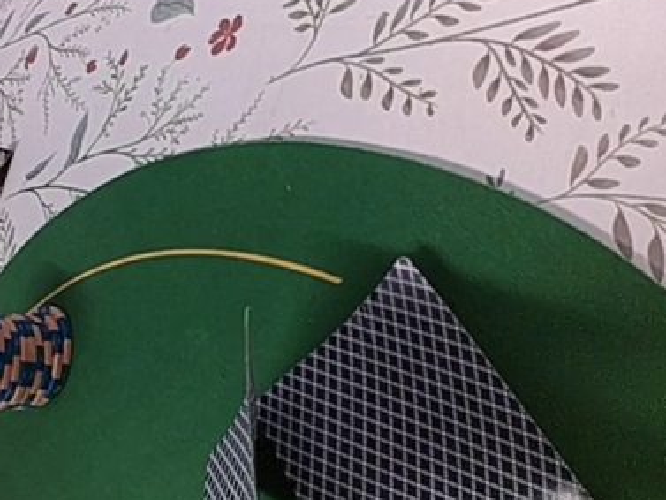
Estimate depth: pixel x=152, y=126. Round it.
=> 9 inches.
Estimate depth: pixel x=71, y=255. Round it.
=> 9 inches.
Estimate depth: pixel x=278, y=103. Round it.
=> 7 inches.
Estimate depth: pixel x=36, y=48. Round it.
=> 12 inches.
